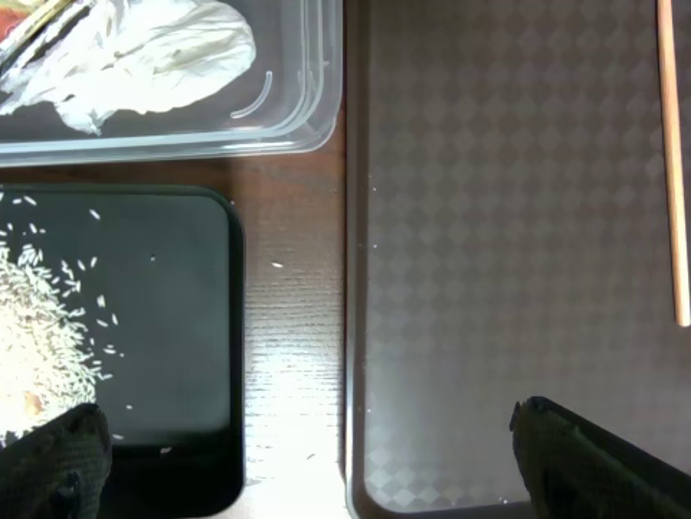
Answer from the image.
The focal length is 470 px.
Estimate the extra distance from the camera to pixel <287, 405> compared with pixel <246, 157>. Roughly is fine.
About 4 centimetres
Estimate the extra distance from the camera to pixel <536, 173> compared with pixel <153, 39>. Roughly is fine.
About 8 centimetres
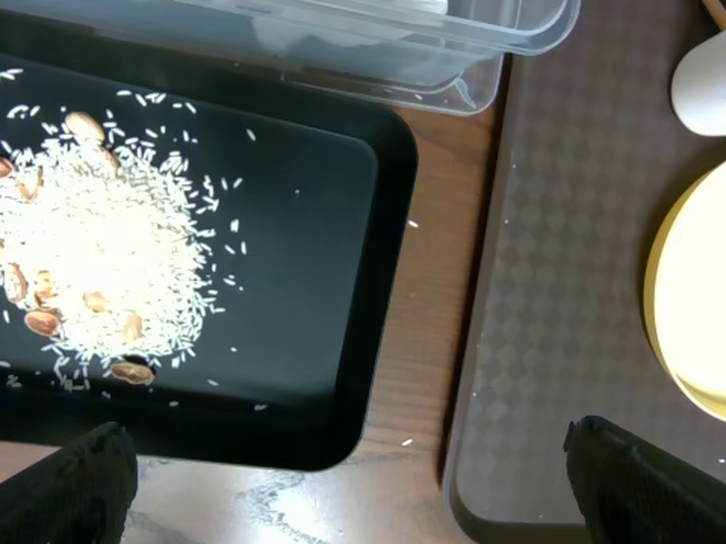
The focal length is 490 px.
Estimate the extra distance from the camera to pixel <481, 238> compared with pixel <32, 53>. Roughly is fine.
About 7 centimetres
